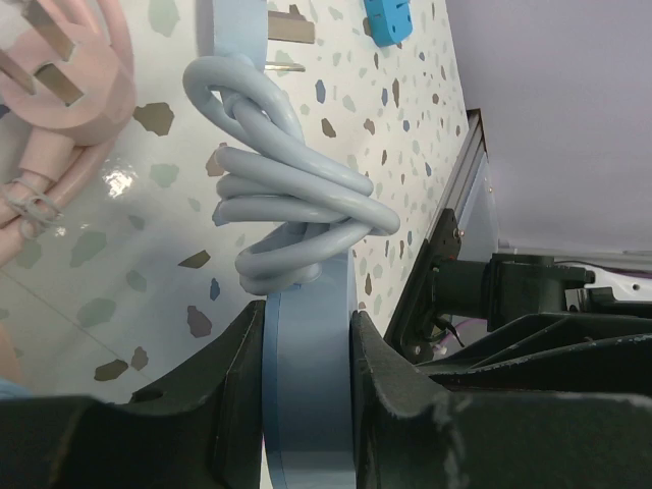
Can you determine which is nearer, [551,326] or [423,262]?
[551,326]

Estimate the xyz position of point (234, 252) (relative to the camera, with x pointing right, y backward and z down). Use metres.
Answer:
(-0.054, -0.220, 0.002)

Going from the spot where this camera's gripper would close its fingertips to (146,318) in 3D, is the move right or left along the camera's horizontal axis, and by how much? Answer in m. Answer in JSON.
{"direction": "left", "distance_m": 0.076}

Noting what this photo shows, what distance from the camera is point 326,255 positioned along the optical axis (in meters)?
0.114

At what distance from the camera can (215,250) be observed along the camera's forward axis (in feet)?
0.686

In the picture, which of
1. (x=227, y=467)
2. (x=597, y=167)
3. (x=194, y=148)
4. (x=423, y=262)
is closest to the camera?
(x=227, y=467)

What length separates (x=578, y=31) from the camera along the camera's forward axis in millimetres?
469

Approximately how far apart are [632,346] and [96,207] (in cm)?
19.5

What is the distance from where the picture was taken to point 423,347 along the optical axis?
0.441m

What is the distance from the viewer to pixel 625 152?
1.807 feet

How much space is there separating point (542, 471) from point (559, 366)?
0.119 metres

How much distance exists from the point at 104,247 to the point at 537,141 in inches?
24.03

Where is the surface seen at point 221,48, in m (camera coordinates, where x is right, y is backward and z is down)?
(-0.030, -0.108, -0.055)

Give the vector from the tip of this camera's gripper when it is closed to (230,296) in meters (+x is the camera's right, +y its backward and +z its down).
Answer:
(-0.048, -0.072, 0.003)

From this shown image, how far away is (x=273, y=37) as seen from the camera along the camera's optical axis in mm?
233

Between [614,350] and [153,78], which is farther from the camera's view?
[153,78]

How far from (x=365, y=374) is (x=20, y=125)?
14.3 cm

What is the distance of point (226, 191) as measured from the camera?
118 mm

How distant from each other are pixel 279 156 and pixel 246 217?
2.1 centimetres

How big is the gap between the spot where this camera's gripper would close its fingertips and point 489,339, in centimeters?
8.9

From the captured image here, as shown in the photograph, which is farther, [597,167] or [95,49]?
[597,167]

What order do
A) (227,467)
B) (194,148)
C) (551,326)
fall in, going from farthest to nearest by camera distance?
(194,148)
(551,326)
(227,467)

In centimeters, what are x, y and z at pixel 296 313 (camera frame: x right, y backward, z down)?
(-1.1, -11.8, 1.9)

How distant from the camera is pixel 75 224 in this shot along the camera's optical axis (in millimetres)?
152

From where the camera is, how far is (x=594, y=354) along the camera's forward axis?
12.4 cm

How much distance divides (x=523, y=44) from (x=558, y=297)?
340 mm

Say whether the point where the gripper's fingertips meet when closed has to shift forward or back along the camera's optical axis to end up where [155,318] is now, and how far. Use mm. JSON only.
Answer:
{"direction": "forward", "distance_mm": 34}
